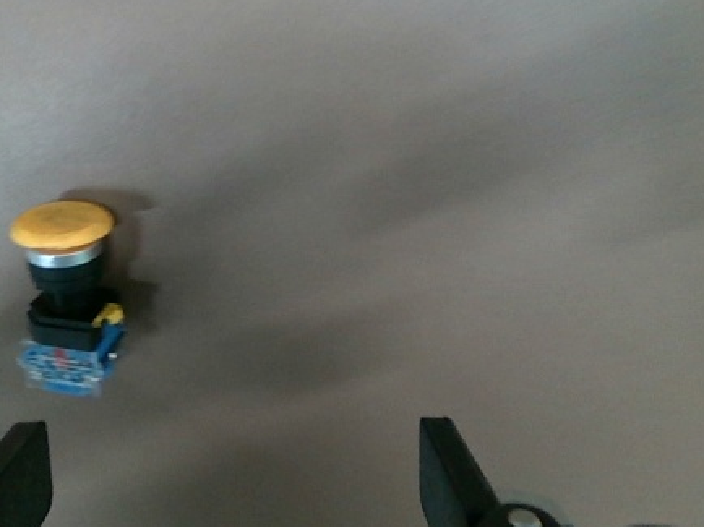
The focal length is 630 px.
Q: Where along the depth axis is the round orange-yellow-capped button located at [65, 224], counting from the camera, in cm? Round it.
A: 24 cm
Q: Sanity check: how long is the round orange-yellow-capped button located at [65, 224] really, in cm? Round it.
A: 4 cm
